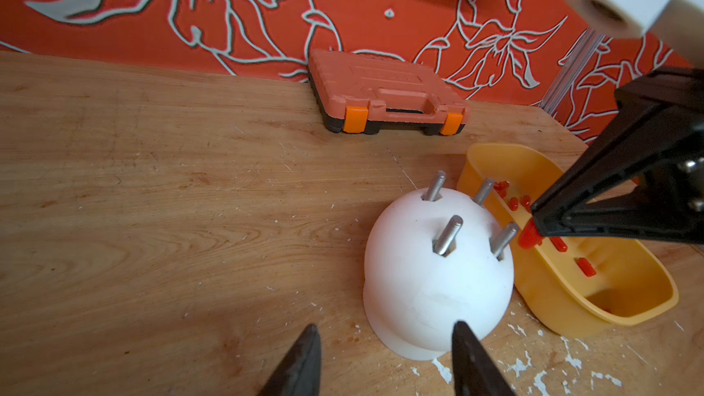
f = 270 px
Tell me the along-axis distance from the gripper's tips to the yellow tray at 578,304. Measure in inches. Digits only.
4.2
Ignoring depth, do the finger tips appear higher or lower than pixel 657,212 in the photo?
lower
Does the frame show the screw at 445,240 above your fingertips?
yes
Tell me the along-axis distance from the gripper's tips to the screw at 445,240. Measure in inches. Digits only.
2.8
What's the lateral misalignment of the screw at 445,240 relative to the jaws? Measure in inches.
1.5 to the right
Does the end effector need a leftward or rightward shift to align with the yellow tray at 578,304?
right
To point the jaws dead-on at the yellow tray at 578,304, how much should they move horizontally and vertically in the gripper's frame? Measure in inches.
6.8 to the right, then 4.4 down
